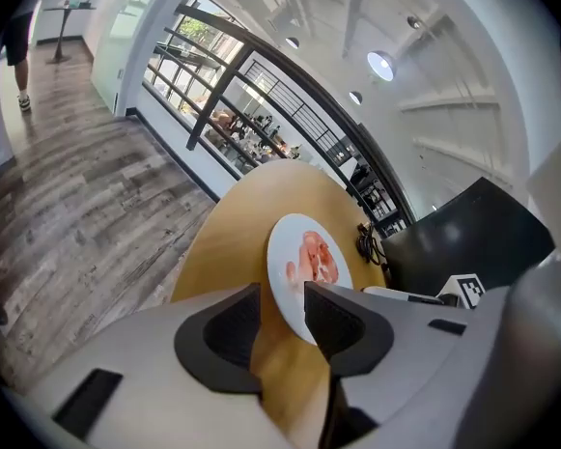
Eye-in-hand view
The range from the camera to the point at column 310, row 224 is 19.9 cm.
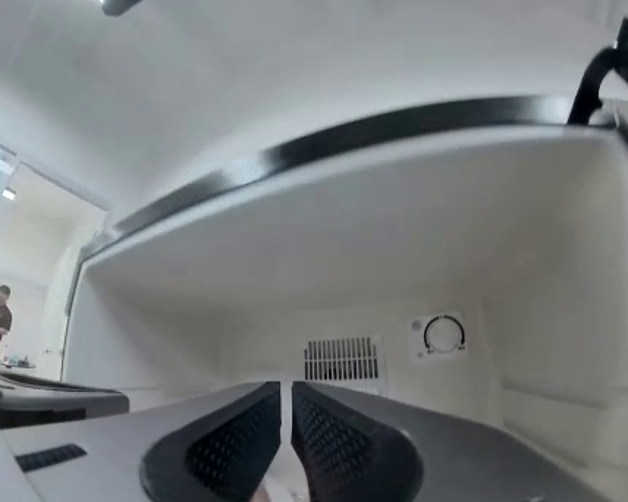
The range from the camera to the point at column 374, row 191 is 9.0 cm.
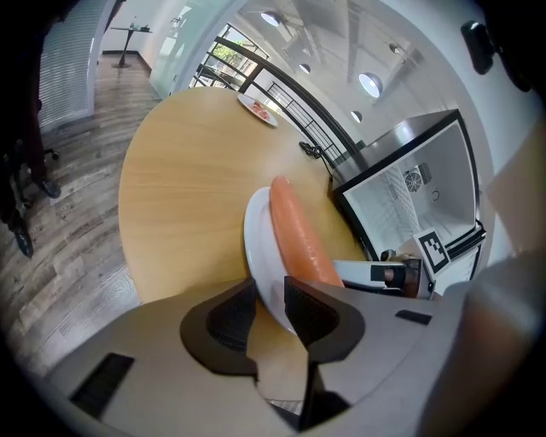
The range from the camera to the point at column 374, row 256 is 36.8 cm.
